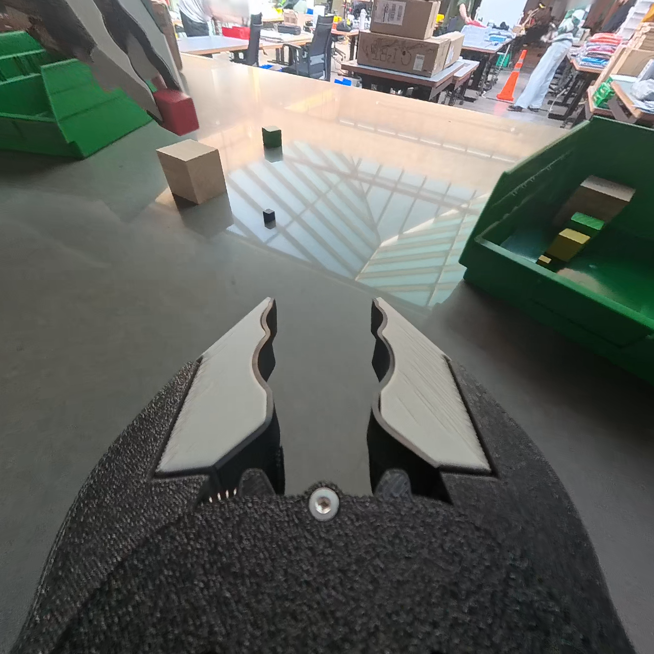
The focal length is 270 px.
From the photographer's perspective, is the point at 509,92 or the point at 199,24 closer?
the point at 199,24

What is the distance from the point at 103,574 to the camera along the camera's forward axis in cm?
4.6

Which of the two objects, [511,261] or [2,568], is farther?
[511,261]

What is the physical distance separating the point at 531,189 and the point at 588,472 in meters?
0.271

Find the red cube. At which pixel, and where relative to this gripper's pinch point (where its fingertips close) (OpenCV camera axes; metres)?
(177, 111), offset (-0.152, -0.204, 0.126)

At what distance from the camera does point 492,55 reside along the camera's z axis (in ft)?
13.500

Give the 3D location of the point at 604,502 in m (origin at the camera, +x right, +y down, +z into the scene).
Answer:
(0.165, 0.104, 0.164)

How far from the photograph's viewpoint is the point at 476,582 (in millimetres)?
43

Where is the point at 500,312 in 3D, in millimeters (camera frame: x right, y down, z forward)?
(164, -13, 259)

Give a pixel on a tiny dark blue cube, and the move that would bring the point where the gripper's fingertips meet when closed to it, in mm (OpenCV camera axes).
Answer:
(269,217), offset (-69, -117, 175)

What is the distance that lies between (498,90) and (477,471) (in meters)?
7.208

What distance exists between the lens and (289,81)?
798mm

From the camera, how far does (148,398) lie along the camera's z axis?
0.187 meters

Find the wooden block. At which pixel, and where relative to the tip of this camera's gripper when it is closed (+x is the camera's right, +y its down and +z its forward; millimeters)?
(192, 169), offset (-157, -169, 168)

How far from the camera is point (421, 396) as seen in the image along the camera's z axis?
0.079 metres

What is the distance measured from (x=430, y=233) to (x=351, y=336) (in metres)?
0.197

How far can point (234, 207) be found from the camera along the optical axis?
349mm

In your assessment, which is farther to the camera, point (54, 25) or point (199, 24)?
point (199, 24)

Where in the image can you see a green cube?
(271, 136)

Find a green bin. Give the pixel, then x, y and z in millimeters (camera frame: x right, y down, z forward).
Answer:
[64,106], at (-345, -289, 360)

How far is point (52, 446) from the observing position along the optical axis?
165mm

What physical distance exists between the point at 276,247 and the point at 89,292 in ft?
0.575
